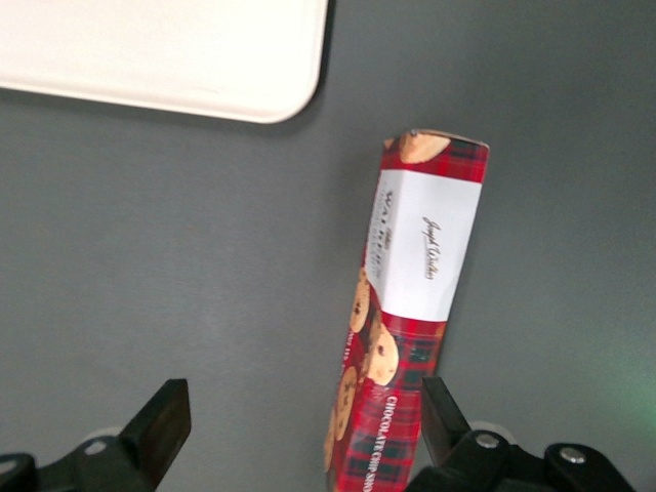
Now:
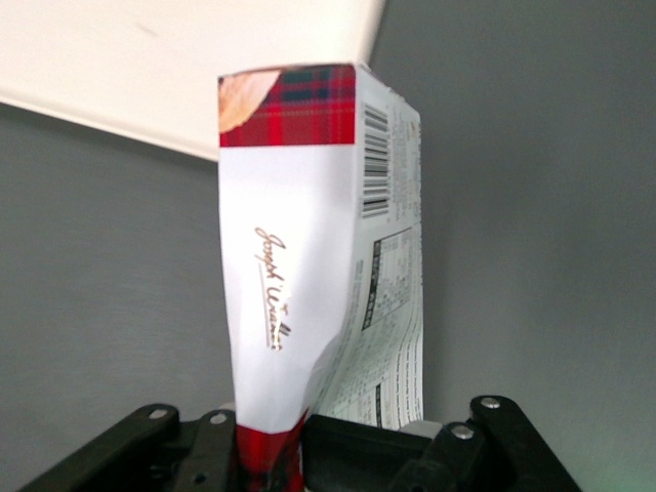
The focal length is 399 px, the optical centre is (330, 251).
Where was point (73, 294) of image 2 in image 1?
[127, 256]
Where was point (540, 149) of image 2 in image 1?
[538, 74]
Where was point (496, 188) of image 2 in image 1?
[494, 119]
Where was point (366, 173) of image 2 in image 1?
moved
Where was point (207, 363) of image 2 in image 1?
[243, 305]
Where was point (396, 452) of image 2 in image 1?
on the gripper
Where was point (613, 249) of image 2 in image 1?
[622, 168]
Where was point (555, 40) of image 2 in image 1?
out of view
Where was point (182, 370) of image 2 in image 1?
[223, 312]
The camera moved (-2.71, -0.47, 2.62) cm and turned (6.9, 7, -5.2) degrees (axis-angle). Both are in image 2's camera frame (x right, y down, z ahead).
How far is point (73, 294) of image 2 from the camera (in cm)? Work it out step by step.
In image 1: (127, 256)
Lens distortion: small
Corrected for the turn = (127, 256) rotated by (-6.9, -7, 5.2) degrees = (58, 284)
Shift in x = 58 - 73 = -15 px
Pixels from centre = 58 - 330 = -272 px
Depth = (focal length * move right - pixels from centre * move ahead) / shift = (399 * (-2.71) - (-272) * 2.62) / (-15) = (-1081.29 - (-712.64)) / (-15) = -368.65 / (-15) = 24.6 cm
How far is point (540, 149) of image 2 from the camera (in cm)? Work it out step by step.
In image 1: (538, 74)
Lens distortion: small
Corrected for the turn = (538, 74) rotated by (-6.9, -7, 5.2) degrees = (484, 152)
Shift in x = 484 - 540 = -56 px
Pixels from centre = 484 - 330 = 154 px
Depth = (focal length * move right - pixels from centre * move ahead) / shift = (399 * (-2.71) - 154 * 2.62) / (-56) = (-1081.29 - 403.48) / (-56) = -1484.77 / (-56) = 26.5 cm
